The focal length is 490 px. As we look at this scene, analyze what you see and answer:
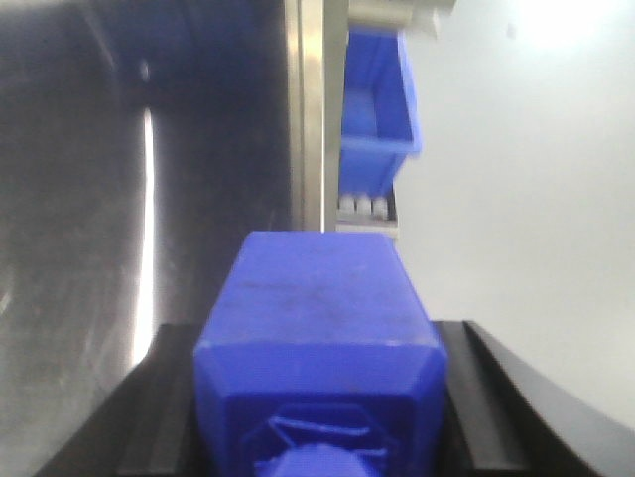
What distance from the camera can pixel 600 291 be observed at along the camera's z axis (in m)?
1.18

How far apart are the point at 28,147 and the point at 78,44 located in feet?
0.37

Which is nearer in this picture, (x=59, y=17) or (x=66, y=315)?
(x=66, y=315)

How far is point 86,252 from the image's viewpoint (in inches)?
12.22

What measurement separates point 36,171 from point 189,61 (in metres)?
0.14

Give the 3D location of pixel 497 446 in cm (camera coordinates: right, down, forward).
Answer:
(2.7, 3.3, 7.4)

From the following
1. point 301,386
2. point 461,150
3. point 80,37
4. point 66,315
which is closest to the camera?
point 301,386

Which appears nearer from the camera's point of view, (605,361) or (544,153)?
(605,361)

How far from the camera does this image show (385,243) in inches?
4.96

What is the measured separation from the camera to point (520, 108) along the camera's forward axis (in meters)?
1.33

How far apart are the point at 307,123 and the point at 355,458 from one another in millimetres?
315

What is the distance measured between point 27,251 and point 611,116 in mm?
1440

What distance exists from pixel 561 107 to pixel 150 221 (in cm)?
130.3

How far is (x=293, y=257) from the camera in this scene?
120 millimetres

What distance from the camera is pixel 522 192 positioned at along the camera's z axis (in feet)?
4.24

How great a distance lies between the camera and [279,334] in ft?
0.27

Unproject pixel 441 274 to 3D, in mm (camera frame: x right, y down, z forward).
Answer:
(299, 129, 1199)

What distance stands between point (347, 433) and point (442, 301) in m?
1.15

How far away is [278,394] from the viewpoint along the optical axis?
75mm

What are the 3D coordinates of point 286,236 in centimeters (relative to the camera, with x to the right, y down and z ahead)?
(-0.9, 0.4, 13.6)

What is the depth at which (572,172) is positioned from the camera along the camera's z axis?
1.29 meters

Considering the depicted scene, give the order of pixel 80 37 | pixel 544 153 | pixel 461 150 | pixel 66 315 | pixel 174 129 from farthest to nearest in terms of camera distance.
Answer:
pixel 461 150, pixel 544 153, pixel 80 37, pixel 174 129, pixel 66 315

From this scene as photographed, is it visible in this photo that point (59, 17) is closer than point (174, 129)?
No
